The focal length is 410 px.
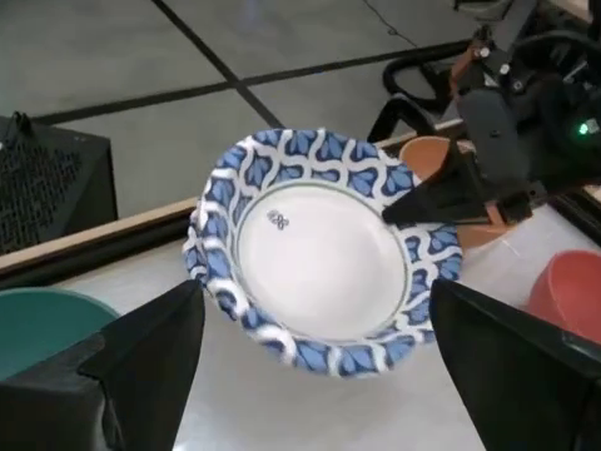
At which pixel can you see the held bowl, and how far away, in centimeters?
(316,251), 31.1 centimeters

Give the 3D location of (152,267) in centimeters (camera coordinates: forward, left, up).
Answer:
(38.4, 14.4, -4.0)

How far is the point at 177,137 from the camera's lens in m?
1.729

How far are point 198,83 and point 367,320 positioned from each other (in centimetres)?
199.7

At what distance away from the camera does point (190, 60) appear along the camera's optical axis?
7.095ft

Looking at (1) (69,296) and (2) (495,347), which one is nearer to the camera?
(2) (495,347)

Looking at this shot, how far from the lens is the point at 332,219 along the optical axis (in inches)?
13.00

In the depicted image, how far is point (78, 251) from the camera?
0.365 meters

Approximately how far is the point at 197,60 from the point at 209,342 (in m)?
2.137

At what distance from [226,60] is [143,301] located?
7.020ft

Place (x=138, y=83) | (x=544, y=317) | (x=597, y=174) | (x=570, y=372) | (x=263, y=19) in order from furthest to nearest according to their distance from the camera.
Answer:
(x=263, y=19)
(x=138, y=83)
(x=544, y=317)
(x=597, y=174)
(x=570, y=372)

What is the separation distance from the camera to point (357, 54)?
106.95 inches

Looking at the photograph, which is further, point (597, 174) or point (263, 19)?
point (263, 19)

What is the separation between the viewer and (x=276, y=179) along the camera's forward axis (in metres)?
0.320

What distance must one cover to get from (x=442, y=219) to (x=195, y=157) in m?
1.506

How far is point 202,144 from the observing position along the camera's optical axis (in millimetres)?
1742

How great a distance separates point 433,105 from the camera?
95.77 inches

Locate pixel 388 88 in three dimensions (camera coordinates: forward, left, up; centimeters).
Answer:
(247.8, -53.0, 82.8)
